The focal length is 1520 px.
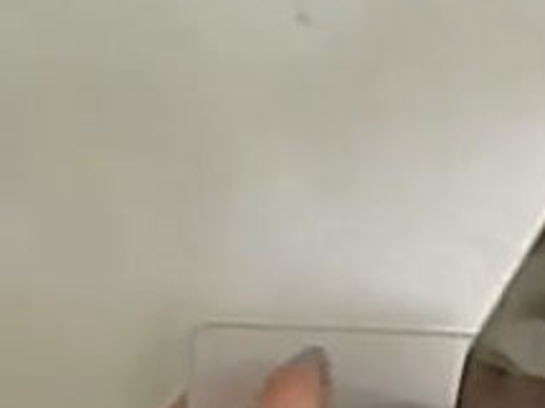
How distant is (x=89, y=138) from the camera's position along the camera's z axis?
0.803m

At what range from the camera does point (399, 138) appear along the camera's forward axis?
62.9 cm

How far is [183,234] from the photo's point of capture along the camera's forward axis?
693mm

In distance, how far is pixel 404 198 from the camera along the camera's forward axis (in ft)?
2.065

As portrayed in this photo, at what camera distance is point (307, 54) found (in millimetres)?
647

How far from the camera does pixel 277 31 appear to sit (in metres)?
0.650

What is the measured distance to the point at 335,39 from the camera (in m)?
0.638

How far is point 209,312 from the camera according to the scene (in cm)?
69.8

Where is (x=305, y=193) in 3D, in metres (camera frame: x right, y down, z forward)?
(0.014, -0.004, 0.657)

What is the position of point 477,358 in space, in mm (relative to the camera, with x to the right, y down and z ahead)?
(39, 29, 288)

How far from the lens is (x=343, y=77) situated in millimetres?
637
